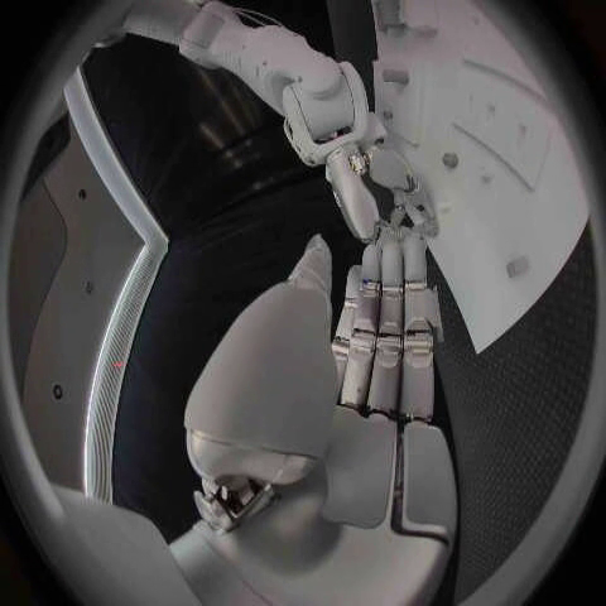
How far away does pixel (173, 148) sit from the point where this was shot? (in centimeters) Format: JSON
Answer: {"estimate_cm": 90.0}
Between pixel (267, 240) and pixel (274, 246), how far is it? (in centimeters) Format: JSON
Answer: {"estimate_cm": 8.9}
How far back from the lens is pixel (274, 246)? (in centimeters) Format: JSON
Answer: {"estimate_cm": 106.3}
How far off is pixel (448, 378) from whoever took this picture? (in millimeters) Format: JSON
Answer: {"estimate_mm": 212}
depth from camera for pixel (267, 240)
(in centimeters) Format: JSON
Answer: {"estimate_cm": 110.6}
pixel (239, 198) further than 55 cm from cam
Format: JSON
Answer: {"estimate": true}
